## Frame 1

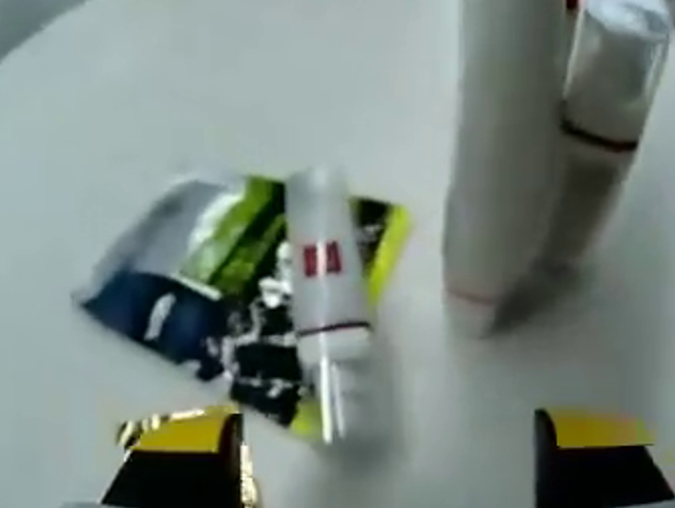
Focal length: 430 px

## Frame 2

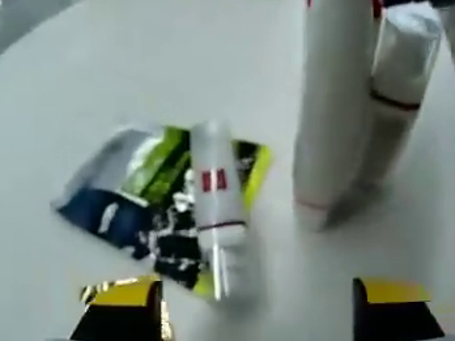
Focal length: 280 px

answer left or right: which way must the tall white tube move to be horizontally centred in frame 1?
Left
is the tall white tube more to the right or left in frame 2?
Right
